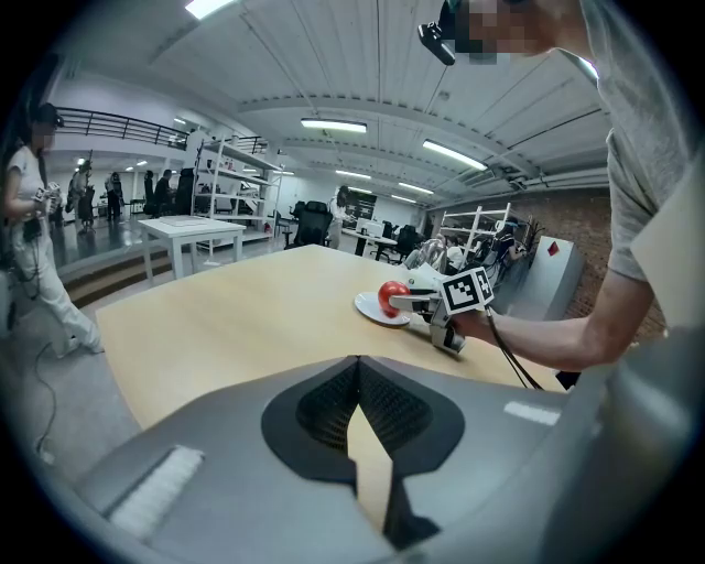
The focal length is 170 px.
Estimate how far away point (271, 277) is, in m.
0.457
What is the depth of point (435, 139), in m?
2.384
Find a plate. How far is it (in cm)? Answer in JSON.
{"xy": [366, 302], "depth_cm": 43.7}
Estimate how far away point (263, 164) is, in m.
2.903
